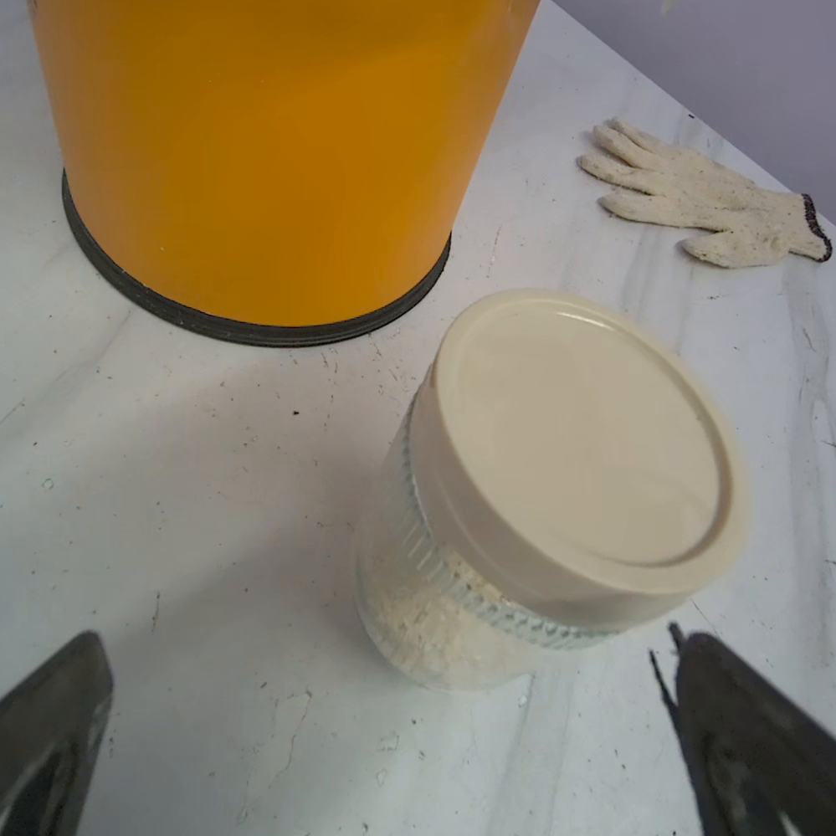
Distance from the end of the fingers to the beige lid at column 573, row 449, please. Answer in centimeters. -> 6 cm
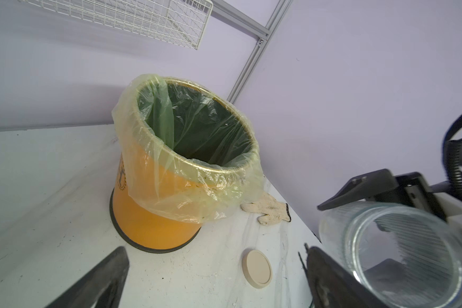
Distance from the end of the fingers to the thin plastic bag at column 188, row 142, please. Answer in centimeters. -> 38 cm
